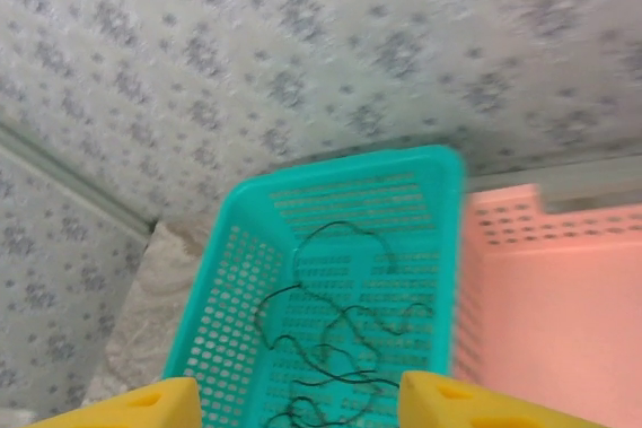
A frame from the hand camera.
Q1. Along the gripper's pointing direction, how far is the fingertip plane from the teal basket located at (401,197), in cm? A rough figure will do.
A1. 33 cm

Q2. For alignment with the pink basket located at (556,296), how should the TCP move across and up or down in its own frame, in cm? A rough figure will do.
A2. right 22 cm; down 13 cm

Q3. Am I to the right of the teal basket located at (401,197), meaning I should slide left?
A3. no

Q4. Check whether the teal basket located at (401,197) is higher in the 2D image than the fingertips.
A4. yes

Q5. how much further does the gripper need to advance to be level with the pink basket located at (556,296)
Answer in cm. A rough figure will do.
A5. 23 cm

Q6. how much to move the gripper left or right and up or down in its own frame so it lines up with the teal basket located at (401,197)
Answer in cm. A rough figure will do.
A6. right 10 cm; down 8 cm

